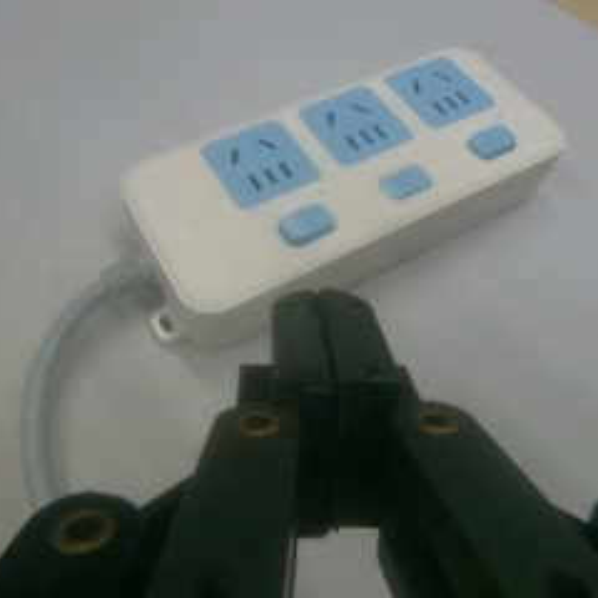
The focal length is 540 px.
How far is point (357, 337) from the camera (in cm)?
9.1
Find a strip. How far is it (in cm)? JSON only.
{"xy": [340, 188], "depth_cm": 19.5}
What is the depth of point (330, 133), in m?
0.21
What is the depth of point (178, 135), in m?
0.24
